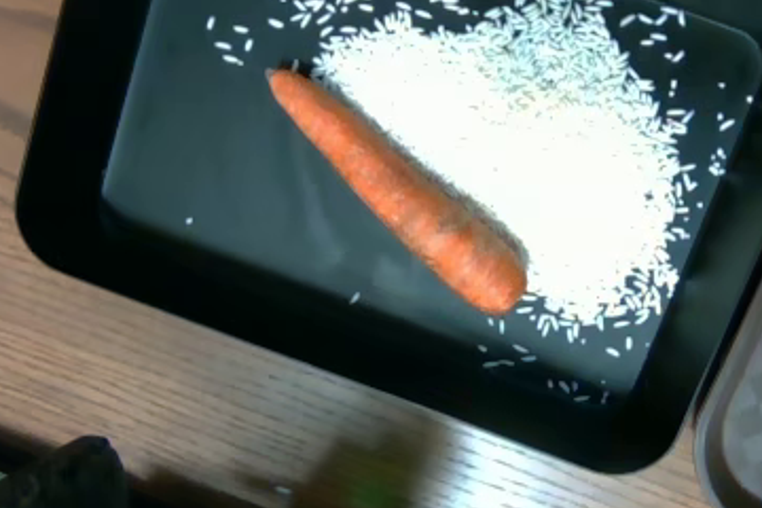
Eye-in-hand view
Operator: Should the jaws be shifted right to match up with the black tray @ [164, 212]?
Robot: Nope.
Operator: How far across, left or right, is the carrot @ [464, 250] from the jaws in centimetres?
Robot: 0.9 centimetres right.
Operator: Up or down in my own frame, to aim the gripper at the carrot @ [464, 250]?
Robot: Down.
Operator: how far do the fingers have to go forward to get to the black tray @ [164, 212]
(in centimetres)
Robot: 20.4 centimetres.
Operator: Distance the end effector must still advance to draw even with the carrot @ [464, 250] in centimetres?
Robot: 16.5 centimetres.
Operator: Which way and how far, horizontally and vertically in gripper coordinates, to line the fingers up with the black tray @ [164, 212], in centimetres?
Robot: 12.3 centimetres left and 5.5 centimetres down.
